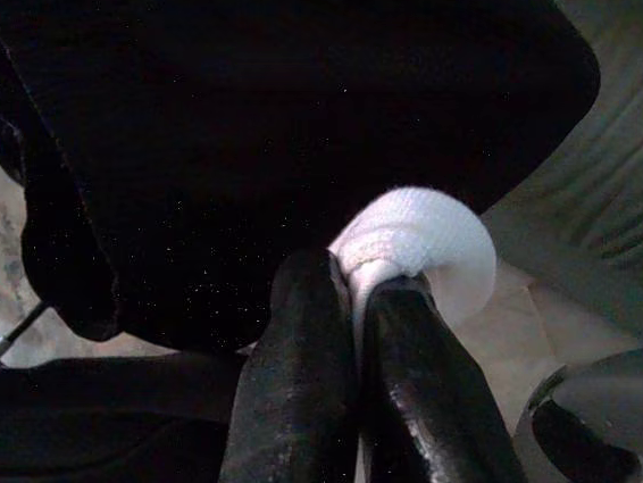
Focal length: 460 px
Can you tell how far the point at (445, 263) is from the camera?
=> Approximately 8.6 centimetres.
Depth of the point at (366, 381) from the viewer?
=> That's 6.8 centimetres.
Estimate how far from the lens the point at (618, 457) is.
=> 37.8 centimetres.
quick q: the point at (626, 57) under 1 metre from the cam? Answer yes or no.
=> Yes.
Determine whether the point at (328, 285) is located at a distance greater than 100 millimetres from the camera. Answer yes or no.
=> No.
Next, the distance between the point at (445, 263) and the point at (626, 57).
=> Around 43.7 centimetres.
